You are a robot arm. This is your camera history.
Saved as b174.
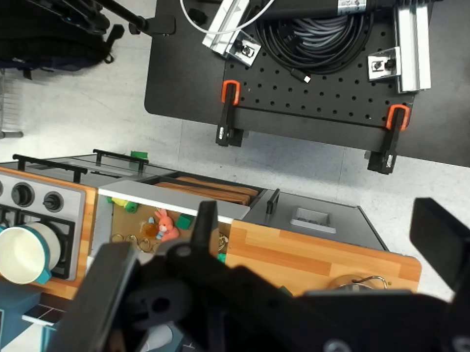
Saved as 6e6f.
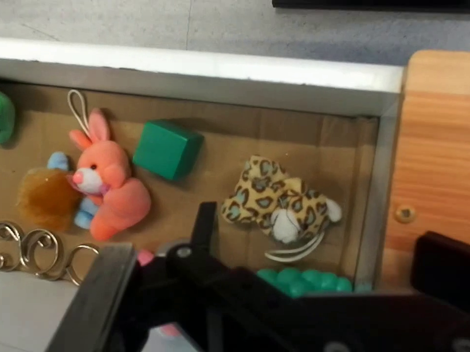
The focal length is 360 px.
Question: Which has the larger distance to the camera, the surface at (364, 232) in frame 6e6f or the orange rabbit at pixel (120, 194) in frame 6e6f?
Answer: the orange rabbit at pixel (120, 194) in frame 6e6f

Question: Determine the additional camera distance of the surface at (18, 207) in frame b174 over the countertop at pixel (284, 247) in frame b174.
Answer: approximately 0.135 m

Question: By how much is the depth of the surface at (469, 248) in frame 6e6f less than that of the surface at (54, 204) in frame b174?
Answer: 0.745 m

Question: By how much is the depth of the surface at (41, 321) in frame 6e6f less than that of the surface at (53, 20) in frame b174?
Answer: 1.009 m

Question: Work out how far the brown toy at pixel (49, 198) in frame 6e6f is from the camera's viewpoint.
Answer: approximately 0.264 m

